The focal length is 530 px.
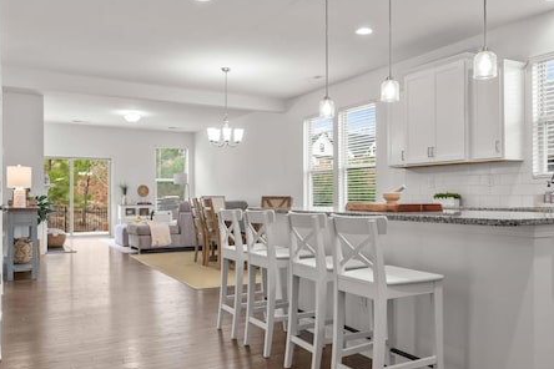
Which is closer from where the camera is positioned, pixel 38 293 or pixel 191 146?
pixel 38 293

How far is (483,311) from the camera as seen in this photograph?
2596mm

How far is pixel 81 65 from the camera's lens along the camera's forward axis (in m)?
7.11

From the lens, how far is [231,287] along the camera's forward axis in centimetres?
605

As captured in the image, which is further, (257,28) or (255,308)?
(257,28)

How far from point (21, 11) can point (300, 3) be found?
2614 mm

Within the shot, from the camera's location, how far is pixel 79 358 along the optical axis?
3.56m

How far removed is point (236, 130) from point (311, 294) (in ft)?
15.6

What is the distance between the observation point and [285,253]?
376 centimetres

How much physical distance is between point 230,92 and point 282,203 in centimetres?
206

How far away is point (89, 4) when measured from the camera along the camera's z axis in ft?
15.9

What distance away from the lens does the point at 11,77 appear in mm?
7316

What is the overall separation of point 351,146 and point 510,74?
3.15 metres

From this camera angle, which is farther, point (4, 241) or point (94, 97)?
point (94, 97)

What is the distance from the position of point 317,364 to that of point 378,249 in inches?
34.7

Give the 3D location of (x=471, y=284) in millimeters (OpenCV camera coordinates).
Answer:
(1003, 519, 2668)

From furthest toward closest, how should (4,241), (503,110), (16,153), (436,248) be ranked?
1. (16,153)
2. (4,241)
3. (503,110)
4. (436,248)

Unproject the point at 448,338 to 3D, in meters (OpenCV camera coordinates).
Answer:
(0.93, 0.83, 2.80)

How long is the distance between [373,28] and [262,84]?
3.10 meters

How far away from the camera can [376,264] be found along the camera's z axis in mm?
2473

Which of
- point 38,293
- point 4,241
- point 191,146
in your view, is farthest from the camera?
point 191,146

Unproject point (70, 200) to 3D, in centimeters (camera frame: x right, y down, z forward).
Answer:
(-503, 38, 1321)

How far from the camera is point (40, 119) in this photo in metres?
8.67
